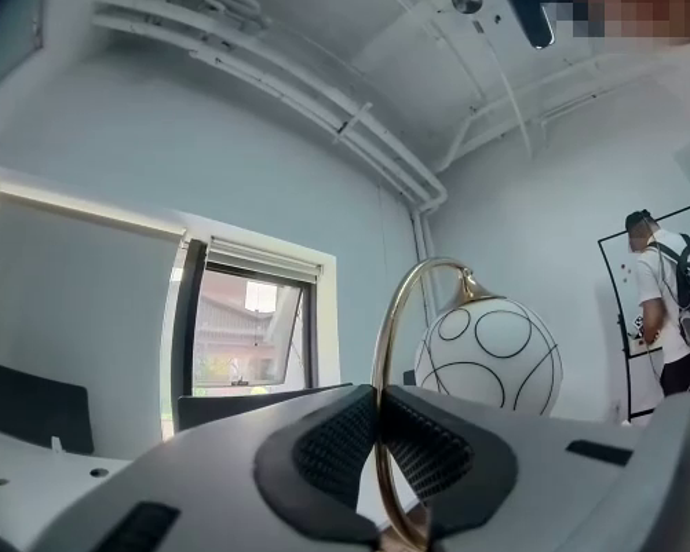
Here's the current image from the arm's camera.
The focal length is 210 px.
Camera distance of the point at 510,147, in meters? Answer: About 1.83 metres
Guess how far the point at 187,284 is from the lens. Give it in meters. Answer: About 1.09 metres
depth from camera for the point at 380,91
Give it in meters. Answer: About 1.76 metres
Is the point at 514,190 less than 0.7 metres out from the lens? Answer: No
